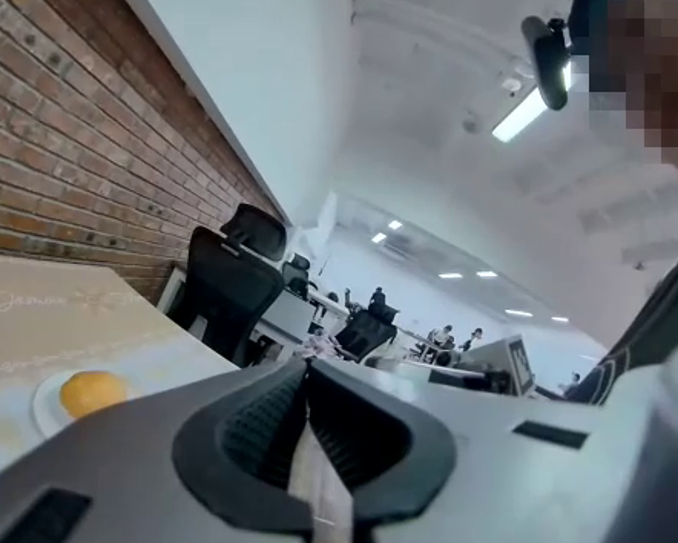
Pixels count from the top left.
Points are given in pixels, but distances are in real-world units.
Checking: how far is the point at <296, 258> from the point at <198, 220>?
7.0 ft
Depth check: is the point at <260, 174> in front of the point at <468, 256> from the camera's point of view?
yep
closest to cam between the point at <198, 220> and the point at <479, 233>?
the point at <198, 220>
